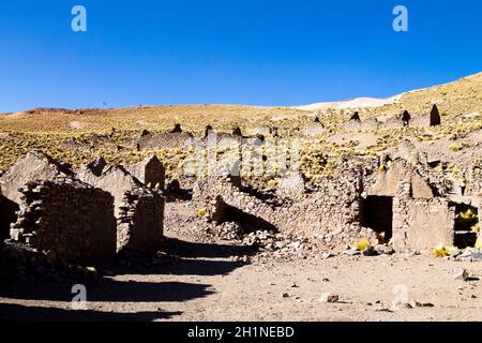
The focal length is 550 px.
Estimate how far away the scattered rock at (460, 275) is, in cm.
1060.9
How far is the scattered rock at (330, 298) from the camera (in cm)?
850.8
